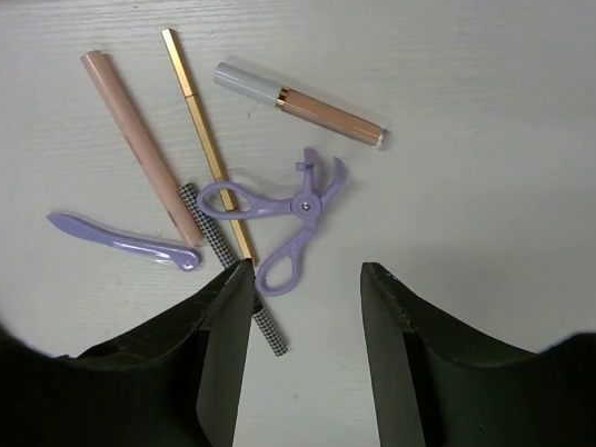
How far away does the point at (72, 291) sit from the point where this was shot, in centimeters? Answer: 31 centimeters.
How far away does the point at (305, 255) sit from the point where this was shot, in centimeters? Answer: 28 centimeters.
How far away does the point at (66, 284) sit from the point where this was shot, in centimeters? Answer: 30 centimeters.
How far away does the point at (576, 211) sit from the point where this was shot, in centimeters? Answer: 26 centimeters.
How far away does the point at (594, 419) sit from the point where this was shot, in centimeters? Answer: 3 centimeters.
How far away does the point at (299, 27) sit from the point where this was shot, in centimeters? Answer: 25 centimeters.
